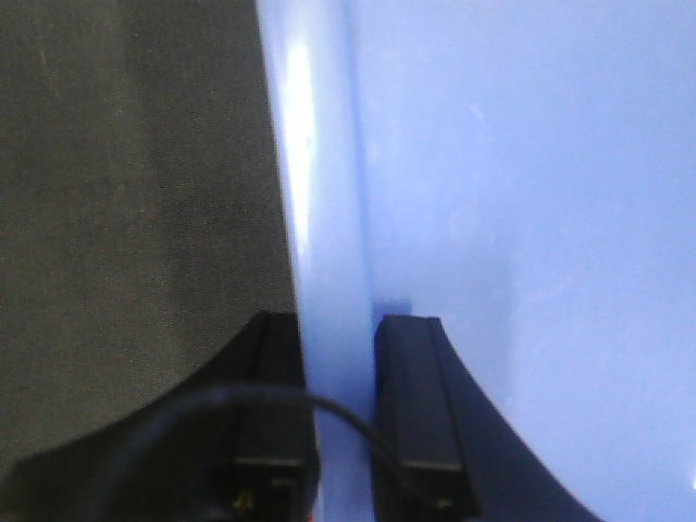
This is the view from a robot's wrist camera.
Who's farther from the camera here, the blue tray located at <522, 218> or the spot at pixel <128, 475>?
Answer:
The blue tray located at <522, 218>
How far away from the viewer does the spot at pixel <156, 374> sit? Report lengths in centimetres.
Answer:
~30.2 cm
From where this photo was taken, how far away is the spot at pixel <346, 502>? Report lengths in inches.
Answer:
~3.9 in
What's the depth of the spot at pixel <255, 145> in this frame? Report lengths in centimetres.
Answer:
~28.8 cm
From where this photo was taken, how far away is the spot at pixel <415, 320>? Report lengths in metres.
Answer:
~0.110 m
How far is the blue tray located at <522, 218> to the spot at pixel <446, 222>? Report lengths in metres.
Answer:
~0.021 m
